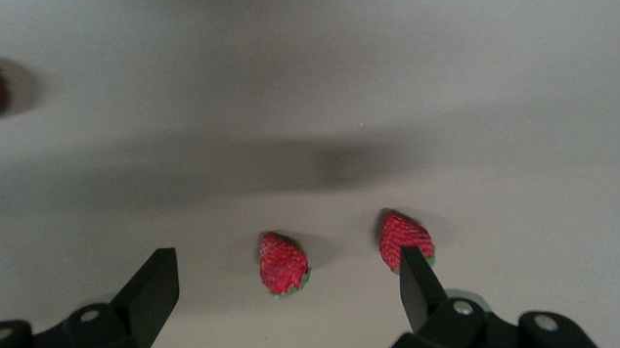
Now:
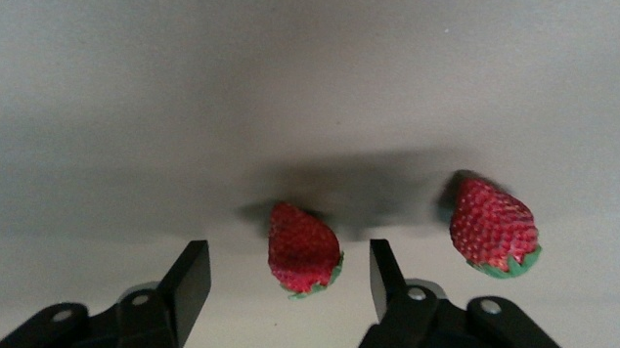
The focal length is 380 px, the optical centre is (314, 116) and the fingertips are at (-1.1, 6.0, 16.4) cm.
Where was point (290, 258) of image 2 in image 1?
[274, 269]
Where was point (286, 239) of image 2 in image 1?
[270, 253]
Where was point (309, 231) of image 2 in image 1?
[287, 250]
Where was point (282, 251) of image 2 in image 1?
[268, 265]
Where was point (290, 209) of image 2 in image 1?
[273, 235]
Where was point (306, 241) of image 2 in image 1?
[283, 254]
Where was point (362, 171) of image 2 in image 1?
[320, 210]
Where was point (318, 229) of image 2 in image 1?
[293, 249]
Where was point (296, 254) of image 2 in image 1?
[278, 266]
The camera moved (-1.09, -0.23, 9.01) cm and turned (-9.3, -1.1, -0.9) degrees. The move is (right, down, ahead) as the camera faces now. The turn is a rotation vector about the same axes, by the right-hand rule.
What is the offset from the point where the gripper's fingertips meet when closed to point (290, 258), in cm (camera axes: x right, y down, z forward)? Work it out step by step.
In image 1: (274, 269)
Lens distortion: small
Corrected for the turn = (274, 269) rotated by (9.3, 1.1, 0.9) degrees = (281, 200)
Disparity in y = 200 - 258 = -58 px
Pixels from centre = 200 - 116 = 84 px
Depth = (focal length * move down - pixels from centre * move ahead) / disparity = (380 * (-0.23) - 84 * 9.01) / (-58) = (-87.4 - 756.84) / (-58) = -844.24 / (-58) = 14.6 cm
Right of the camera = (x - centre x) * depth / focal length = (290 - 314) * 14.6 / 380 = -0.9 cm
Down from the camera = (y - centre y) * depth / focal length = (258 - 116) * 14.6 / 380 = 5.5 cm
From the fingertips = (right, down, depth) - fingertips = (-0.9, 5.5, 14.6) - (-1.1, 6.0, 16.4) = (0.2, -0.5, -1.8) cm
Between the fingers? yes
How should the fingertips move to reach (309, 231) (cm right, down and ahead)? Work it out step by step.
In image 1: (287, 250)
Lens distortion: small
Corrected for the turn = (287, 250) rotated by (9.3, 1.1, 0.9) degrees = (294, 183)
Disparity in y = 183 - 231 = -48 px
Pixels from centre = 183 - 116 = 67 px
Depth = (focal length * move down - pixels from centre * move ahead) / disparity = (380 * (-0.23) - 67 * 9.01) / (-48) = (-87.4 - 603.67) / (-48) = -691.07 / (-48) = 14.4 cm
Right of the camera = (x - centre x) * depth / focal length = (309 - 314) * 14.4 / 380 = -0.2 cm
Down from the camera = (y - centre y) * depth / focal length = (231 - 116) * 14.4 / 380 = 4.4 cm
From the fingertips = (right, down, depth) - fingertips = (-0.2, 4.4, 14.4) - (-1.1, 6.0, 16.4) = (0.9, -1.6, -2.0) cm
Between the fingers? no
